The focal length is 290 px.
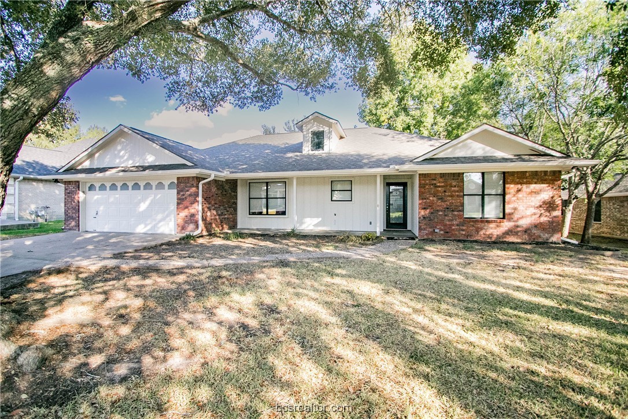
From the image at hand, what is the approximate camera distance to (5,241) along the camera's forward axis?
31.5 feet

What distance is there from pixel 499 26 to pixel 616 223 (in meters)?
15.8

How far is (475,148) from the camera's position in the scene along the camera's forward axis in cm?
988

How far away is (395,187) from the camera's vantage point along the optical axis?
41.5ft

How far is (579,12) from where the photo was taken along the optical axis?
11.3 metres

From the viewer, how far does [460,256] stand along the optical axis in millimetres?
7621

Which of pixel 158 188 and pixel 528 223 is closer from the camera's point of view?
pixel 528 223

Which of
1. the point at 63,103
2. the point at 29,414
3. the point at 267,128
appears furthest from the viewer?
the point at 267,128

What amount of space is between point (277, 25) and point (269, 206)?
7087mm

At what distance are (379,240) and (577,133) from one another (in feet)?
36.4

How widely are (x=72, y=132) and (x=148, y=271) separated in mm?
43883

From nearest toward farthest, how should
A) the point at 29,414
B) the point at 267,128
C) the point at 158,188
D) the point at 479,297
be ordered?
1. the point at 29,414
2. the point at 479,297
3. the point at 158,188
4. the point at 267,128

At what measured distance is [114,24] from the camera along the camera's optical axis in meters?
4.12

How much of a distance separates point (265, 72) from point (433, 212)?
743 centimetres

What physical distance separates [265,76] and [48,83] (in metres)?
6.62

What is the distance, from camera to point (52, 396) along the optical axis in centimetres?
234

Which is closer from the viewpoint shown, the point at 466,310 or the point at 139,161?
the point at 466,310

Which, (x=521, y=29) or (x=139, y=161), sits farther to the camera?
(x=139, y=161)

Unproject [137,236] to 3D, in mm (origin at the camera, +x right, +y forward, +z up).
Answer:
(-6751, 10898, -1028)

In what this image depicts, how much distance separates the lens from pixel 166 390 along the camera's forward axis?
238 centimetres

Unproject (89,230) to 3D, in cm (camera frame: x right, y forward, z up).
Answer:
(-973, 1238, -92)

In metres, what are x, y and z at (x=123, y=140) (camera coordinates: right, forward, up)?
(-8.01, 11.99, 2.91)

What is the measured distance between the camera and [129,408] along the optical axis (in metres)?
2.19
